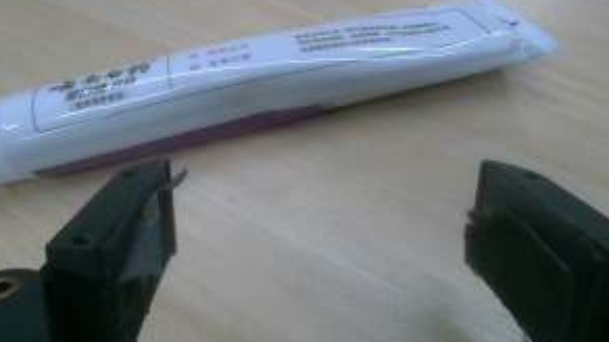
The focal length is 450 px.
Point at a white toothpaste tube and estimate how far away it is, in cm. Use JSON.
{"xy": [238, 88], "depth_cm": 14.4}
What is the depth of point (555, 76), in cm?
16.2
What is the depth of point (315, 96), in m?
0.149
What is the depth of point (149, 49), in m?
0.196
